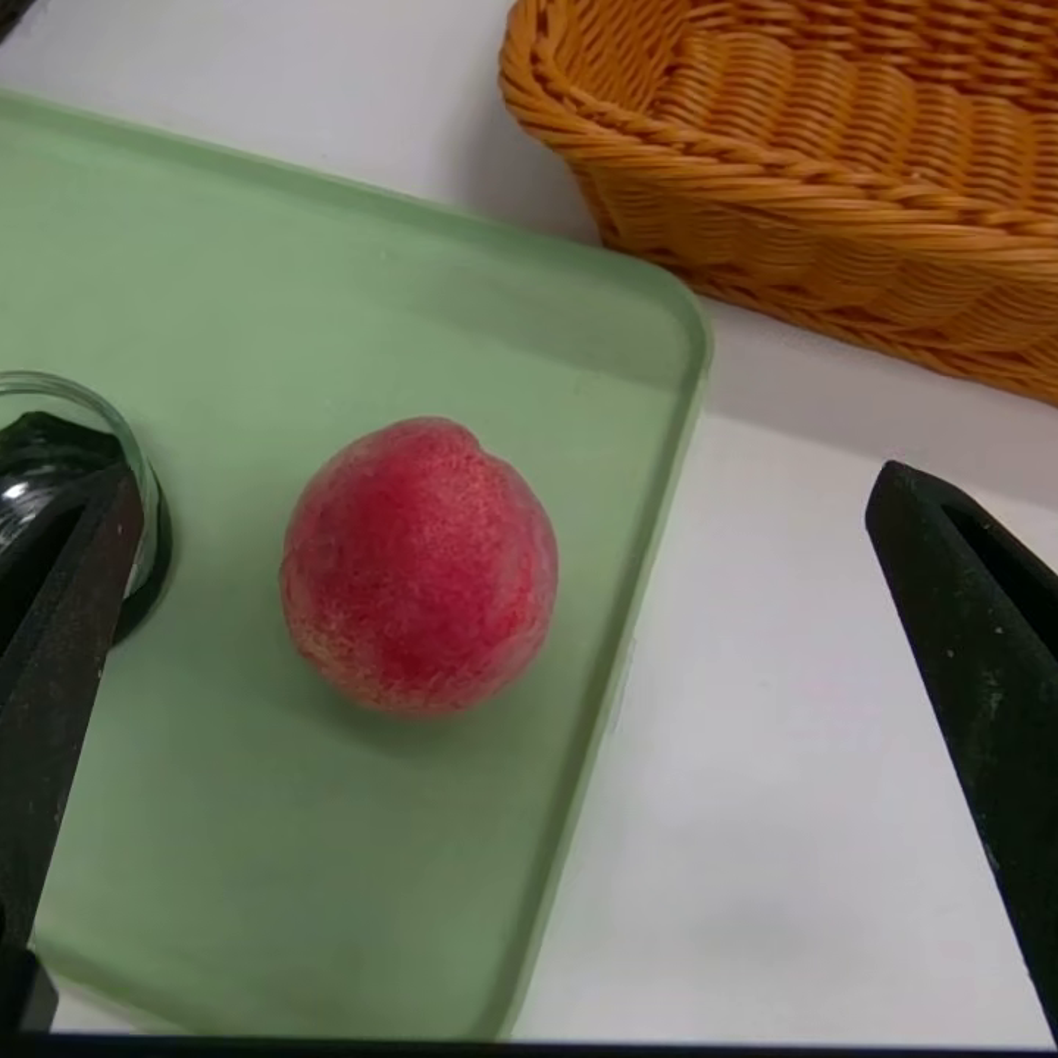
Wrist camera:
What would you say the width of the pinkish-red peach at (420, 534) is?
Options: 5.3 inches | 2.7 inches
2.7 inches
